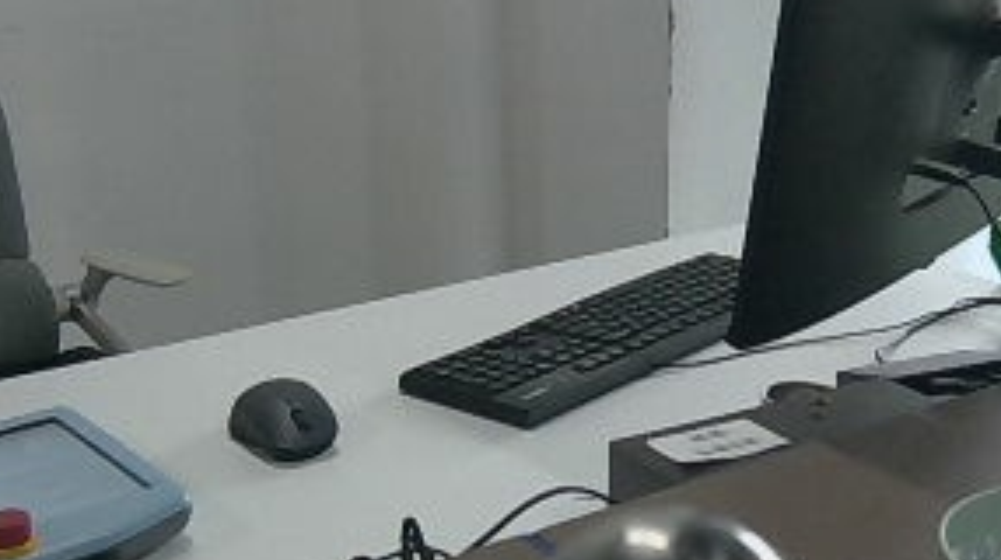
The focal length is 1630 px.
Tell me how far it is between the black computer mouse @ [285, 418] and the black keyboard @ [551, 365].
23 centimetres.
